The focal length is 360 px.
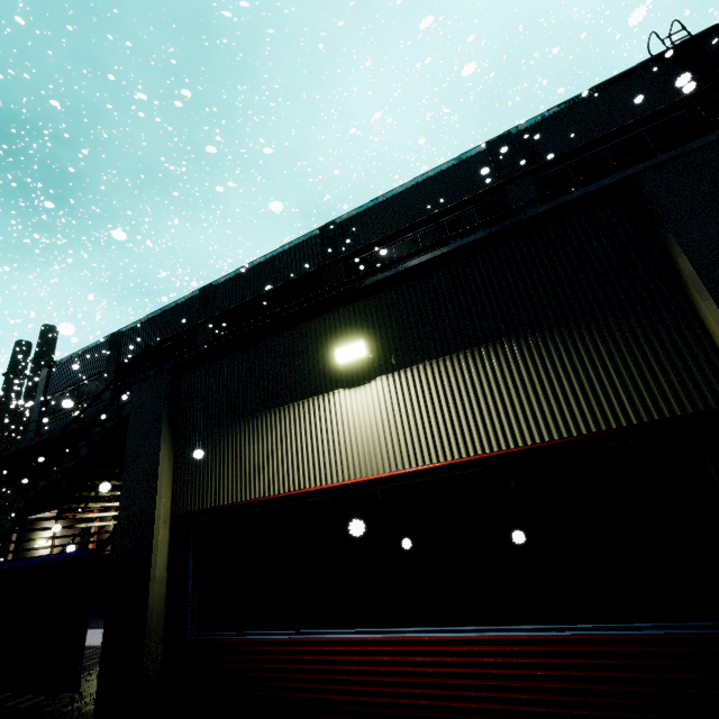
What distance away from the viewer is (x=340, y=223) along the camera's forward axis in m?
17.1

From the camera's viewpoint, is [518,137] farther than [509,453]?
Yes

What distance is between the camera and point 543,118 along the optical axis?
45.1 ft

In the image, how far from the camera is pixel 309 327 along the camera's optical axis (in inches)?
214

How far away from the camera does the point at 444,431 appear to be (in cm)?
406

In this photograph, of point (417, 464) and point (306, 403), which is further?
point (306, 403)

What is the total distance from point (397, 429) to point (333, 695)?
284 cm

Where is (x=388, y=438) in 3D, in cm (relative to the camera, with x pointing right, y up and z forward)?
(35, -96, 434)

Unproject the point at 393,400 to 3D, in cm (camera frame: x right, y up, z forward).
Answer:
(42, -51, 445)

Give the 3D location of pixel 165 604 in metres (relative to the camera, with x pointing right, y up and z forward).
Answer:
(-2.75, -3.49, 5.11)

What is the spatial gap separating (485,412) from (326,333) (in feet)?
8.15

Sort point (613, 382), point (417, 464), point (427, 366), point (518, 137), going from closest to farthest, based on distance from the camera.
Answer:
point (613, 382) < point (417, 464) < point (427, 366) < point (518, 137)

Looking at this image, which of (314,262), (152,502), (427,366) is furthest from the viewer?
(314,262)

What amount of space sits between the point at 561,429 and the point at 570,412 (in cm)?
19

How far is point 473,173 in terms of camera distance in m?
14.5

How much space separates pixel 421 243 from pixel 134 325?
61.1ft

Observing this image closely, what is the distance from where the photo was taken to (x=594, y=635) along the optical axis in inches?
118

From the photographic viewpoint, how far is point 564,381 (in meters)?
3.66

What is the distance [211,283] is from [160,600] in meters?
17.5

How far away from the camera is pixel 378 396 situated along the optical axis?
4.57m

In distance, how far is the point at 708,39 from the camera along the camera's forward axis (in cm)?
1187

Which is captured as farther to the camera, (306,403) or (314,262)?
(314,262)

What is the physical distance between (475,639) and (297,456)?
109 inches
